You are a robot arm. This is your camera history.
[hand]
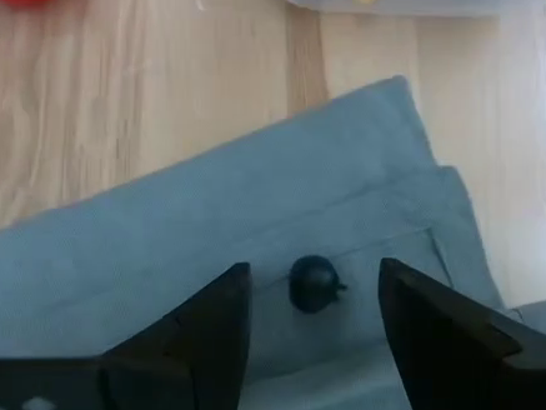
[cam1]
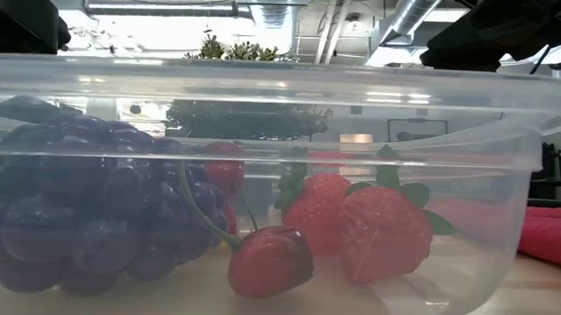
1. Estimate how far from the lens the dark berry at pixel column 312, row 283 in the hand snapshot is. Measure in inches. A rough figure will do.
It's about 4 in away.
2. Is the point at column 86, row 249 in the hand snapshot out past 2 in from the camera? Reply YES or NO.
YES
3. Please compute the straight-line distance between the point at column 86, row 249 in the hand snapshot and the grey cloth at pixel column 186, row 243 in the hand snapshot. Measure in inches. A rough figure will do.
Somewhere around 1 in.
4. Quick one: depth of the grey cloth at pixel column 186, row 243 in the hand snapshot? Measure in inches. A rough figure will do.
It's about 4 in away.
